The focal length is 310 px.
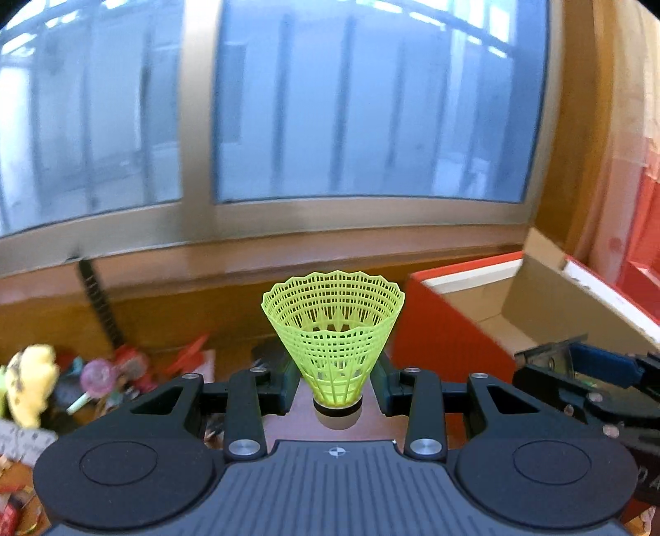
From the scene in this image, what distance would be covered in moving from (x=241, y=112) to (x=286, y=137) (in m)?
0.075

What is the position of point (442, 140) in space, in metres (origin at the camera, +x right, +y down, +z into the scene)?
(0.189, -0.254, 0.490)

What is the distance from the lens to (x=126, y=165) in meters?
0.354

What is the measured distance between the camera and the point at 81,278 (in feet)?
0.686

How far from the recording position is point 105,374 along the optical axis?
0.832ft

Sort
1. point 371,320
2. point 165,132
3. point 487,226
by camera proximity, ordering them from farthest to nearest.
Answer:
1. point 487,226
2. point 165,132
3. point 371,320

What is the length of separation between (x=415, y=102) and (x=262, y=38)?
265 mm

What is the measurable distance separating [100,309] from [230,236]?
217 millimetres

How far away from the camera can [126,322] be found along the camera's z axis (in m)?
0.298

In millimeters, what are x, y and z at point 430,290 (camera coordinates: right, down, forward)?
(92, 8, 298)

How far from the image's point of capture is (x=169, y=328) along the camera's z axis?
32.5cm

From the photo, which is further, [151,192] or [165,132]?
[151,192]

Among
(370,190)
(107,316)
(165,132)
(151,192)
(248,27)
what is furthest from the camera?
(370,190)

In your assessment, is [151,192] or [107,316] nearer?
[107,316]

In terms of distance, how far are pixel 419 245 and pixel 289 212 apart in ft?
0.654

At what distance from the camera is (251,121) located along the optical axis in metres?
0.369

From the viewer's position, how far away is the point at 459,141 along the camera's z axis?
0.501 m

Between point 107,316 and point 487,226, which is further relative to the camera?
point 487,226

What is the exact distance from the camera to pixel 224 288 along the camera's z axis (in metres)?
0.331

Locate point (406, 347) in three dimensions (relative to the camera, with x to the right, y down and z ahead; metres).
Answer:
(0.079, 0.074, 0.343)

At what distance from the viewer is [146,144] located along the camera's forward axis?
13.69 inches

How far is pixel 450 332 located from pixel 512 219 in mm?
495
